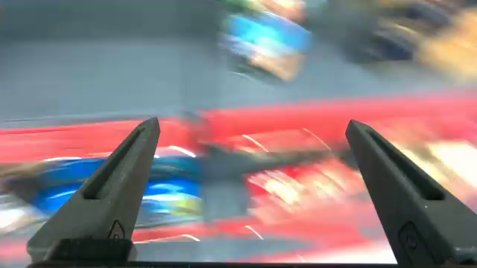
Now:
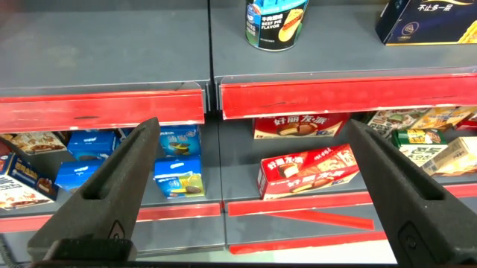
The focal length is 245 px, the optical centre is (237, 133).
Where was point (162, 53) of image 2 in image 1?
[152, 84]
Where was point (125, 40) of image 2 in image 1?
[115, 71]
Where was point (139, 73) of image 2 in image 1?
[128, 104]
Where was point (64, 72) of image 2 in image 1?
[54, 104]
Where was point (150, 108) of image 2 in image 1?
hidden
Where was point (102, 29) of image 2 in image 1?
[92, 60]
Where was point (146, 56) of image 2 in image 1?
[136, 87]
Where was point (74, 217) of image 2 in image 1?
on the gripper
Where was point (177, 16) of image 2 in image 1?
[166, 46]
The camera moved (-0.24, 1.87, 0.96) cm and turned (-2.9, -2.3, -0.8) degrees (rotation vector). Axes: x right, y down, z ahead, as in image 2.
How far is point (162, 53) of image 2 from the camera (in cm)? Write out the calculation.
In image 1: (152, 84)
Lens distortion: small
With the camera's turn undone = (152, 84) rotated by (2.9, 2.3, 0.8) degrees = (163, 71)
Shift in y = 71 - 53 = 18 px
Pixels from centre = 71 - 133 = -62 px
Depth = (focal length * move down - pixels from centre * move ahead) / shift = (245 * 1.87 - (-62) * 0.96) / 18 = (458.15 - (-59.52)) / 18 = 517.67 / 18 = 28.8 cm
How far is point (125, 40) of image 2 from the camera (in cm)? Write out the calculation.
In image 1: (115, 71)
Lens distortion: small
With the camera's turn undone = (115, 71) rotated by (2.9, 2.3, 0.8) degrees = (126, 57)
Shift in y = 57 - 40 = 17 px
Pixels from centre = 57 - 133 = -76 px
Depth = (focal length * move down - pixels from centre * move ahead) / shift = (245 * 1.87 - (-76) * 0.96) / 17 = (458.15 - (-72.96)) / 17 = 531.11 / 17 = 31.2 cm
